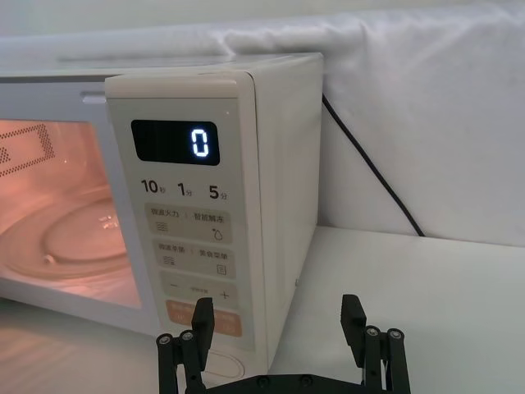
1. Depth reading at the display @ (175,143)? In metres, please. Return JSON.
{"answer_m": 0.173}
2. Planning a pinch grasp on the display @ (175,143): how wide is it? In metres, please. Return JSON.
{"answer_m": 0.023}
